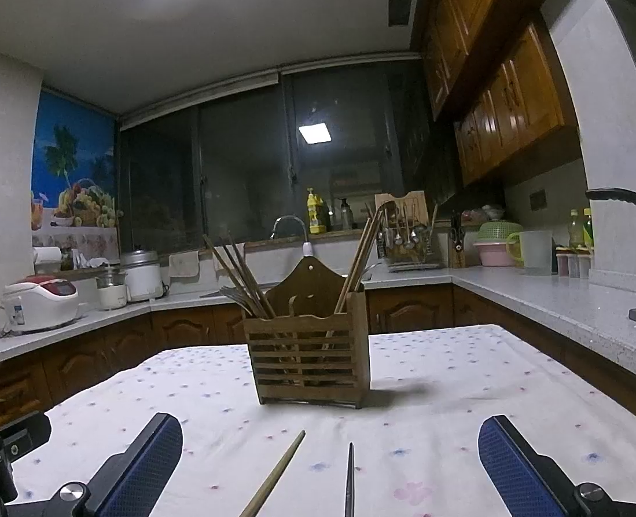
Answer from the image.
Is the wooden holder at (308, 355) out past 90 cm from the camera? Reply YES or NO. NO.
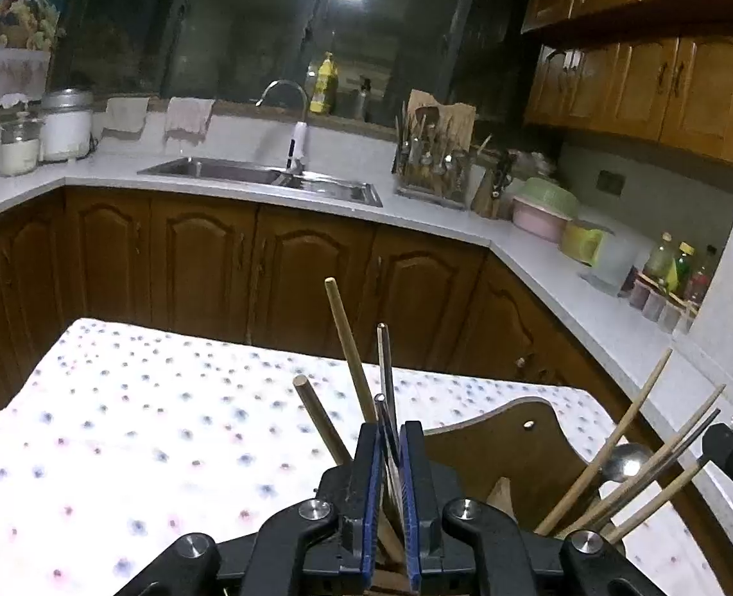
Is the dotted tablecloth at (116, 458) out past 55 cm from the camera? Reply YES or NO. NO.
